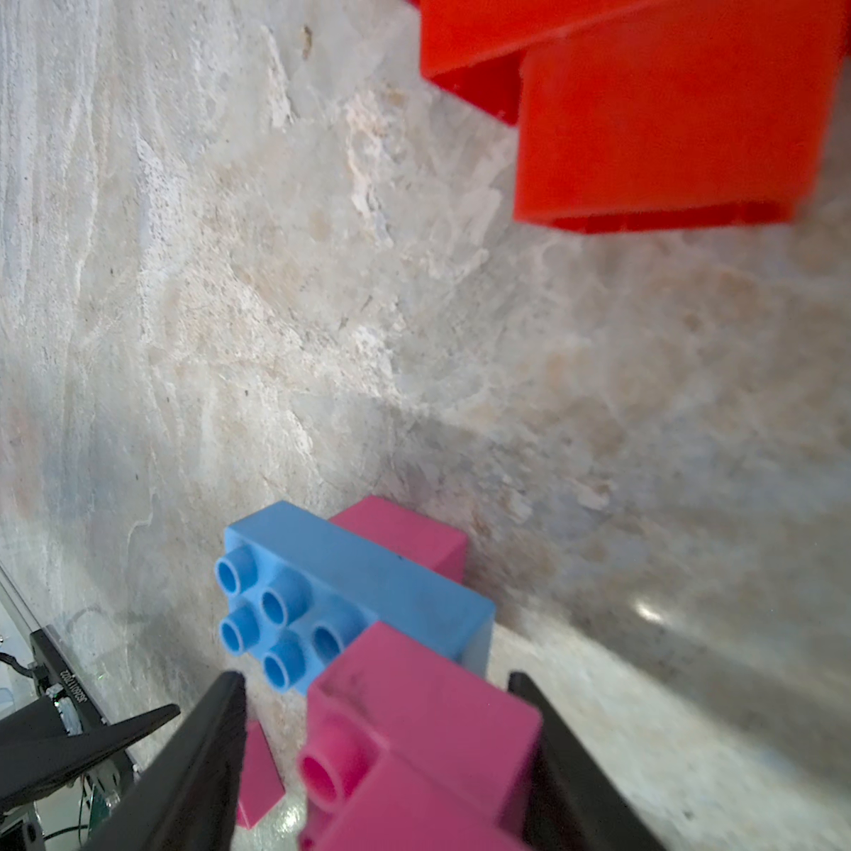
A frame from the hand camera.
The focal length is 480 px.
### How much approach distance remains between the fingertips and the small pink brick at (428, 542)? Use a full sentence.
Counting only the direction the gripper points, the small pink brick at (428, 542) is ahead of the jaw tips by 30 millimetres.

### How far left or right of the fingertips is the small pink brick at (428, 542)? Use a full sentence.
The off-center distance of the small pink brick at (428, 542) from the gripper centerline is 10 millimetres to the right.

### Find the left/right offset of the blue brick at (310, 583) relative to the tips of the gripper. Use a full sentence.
The horizontal offset in the image from the tool tip to the blue brick at (310, 583) is 16 millimetres to the left.

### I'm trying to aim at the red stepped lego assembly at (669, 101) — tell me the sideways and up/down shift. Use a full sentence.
The lateral and vertical move bringing the gripper in line with the red stepped lego assembly at (669, 101) is 31 millimetres to the right and 94 millimetres up.

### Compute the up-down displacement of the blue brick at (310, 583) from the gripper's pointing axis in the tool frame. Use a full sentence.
The vertical component of the blue brick at (310, 583)'s offset from the gripper axis, in the wrist image, is 14 millimetres up.

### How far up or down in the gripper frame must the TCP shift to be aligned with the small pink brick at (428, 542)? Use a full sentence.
In the eye-in-hand camera, the up/down gap between the gripper's aim and the small pink brick at (428, 542) is 12 millimetres up.

